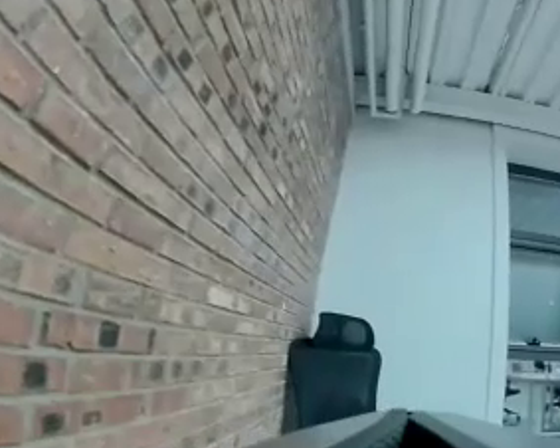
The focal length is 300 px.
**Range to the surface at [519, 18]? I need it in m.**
1.25 m.

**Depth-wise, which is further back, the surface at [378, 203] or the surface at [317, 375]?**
The surface at [378, 203].

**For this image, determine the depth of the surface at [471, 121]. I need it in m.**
1.90 m.

